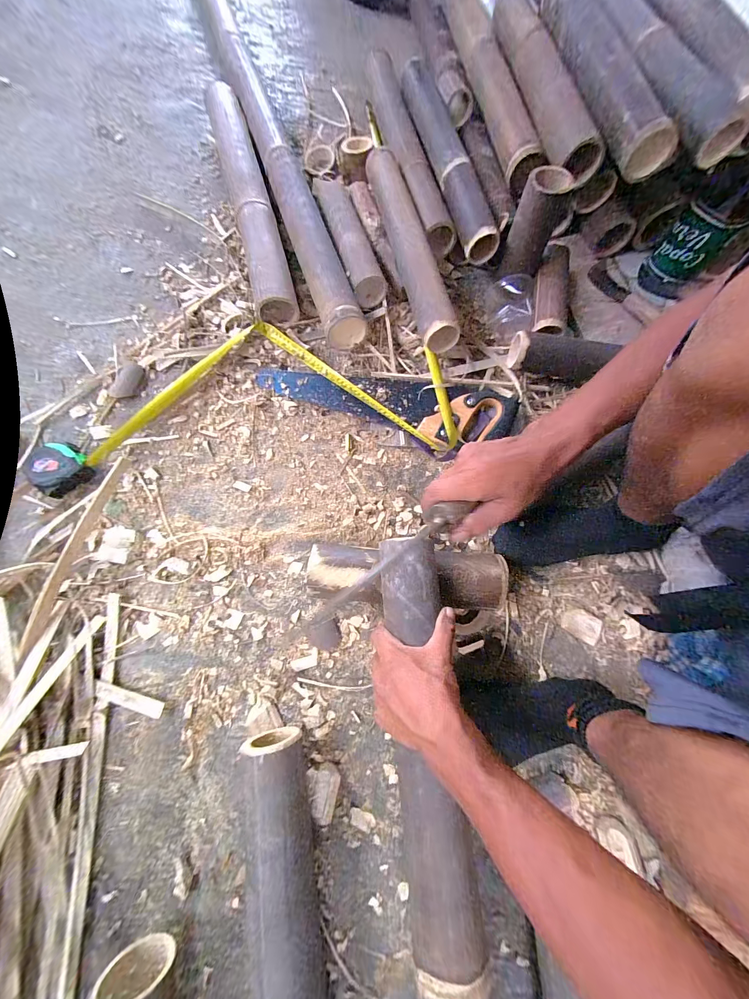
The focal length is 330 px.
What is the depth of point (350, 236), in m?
0.644
